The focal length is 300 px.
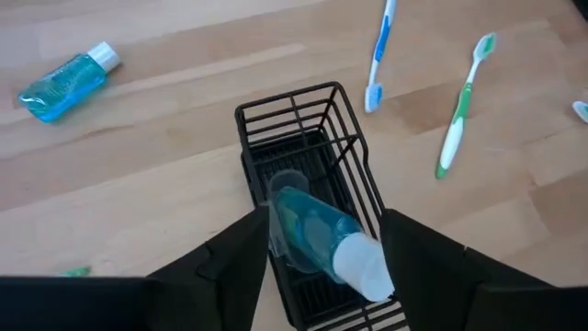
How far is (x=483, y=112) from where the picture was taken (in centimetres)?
32.8

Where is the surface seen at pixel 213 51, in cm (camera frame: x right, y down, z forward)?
(-8.9, -12.4, 31.5)

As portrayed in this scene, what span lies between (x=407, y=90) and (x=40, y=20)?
1.288 ft

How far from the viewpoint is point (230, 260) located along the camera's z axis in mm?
65

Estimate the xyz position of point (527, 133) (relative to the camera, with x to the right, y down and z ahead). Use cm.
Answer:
(25.6, -3.8, 32.6)

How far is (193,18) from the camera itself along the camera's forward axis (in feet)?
1.06

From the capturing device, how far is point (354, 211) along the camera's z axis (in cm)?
26.9

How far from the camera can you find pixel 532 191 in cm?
30.6

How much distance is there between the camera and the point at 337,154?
296mm

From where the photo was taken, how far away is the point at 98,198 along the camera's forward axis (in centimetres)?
26.2

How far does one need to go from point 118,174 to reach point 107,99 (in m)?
0.08

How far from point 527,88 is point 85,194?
479mm

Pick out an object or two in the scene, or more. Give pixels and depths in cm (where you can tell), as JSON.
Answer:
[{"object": "small black mesh holder", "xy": [303, 120]}, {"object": "small blue tube", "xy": [308, 231], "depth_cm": 16.1}]

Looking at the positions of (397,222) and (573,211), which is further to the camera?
(573,211)

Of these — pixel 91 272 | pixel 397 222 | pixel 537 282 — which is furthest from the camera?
pixel 91 272

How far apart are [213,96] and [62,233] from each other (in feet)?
0.59

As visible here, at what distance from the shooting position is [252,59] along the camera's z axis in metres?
0.32

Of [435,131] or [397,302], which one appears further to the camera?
[435,131]
